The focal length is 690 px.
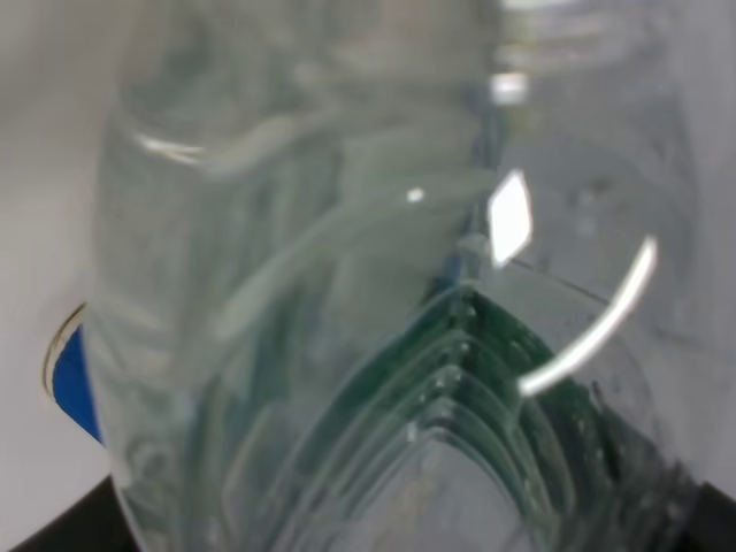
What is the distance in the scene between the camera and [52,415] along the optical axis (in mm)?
298

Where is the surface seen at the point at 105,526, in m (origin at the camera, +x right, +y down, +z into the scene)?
(-0.030, 0.028, 0.080)

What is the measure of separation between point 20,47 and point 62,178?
5.4 cm

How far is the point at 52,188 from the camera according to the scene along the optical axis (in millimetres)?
243

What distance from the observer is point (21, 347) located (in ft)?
0.863

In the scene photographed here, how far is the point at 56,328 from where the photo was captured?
278 mm

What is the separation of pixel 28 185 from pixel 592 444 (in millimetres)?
204

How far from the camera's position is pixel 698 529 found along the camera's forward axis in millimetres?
78

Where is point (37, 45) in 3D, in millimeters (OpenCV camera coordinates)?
(-97, -70, 207)

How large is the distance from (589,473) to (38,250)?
0.709 feet

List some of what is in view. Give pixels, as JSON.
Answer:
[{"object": "bottle", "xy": [344, 288]}]

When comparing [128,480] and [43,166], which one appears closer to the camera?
[128,480]

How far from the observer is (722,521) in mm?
80

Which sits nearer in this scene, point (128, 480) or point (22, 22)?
point (128, 480)

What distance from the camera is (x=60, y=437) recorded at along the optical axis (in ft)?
1.016

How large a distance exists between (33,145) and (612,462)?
8.05 inches

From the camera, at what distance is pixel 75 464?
33.1 cm
